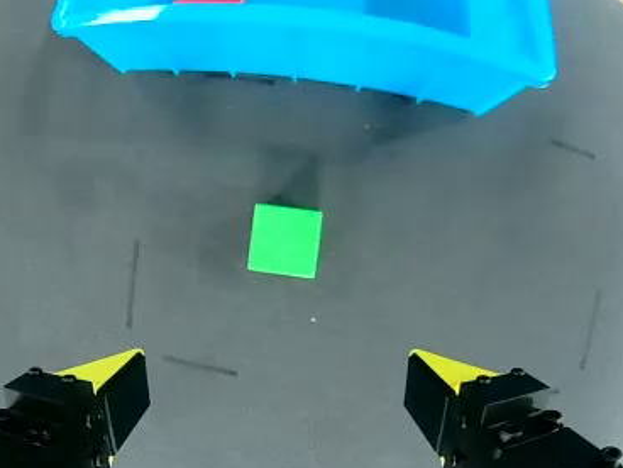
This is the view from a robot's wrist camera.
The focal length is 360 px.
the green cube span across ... 3cm
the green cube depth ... 16cm
